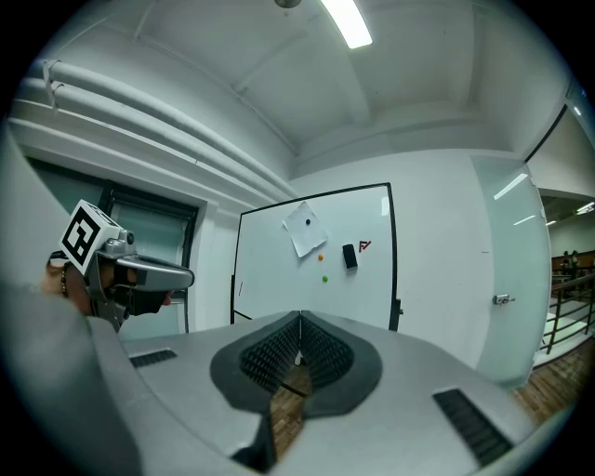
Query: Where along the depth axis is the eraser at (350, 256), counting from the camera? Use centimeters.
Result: ~64.7 centimeters.
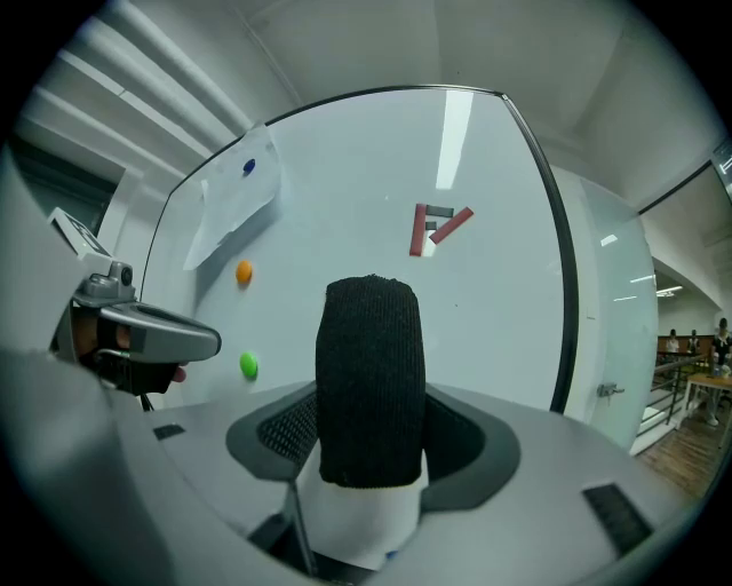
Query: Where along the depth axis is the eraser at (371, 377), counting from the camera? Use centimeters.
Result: ~7.3 centimeters.
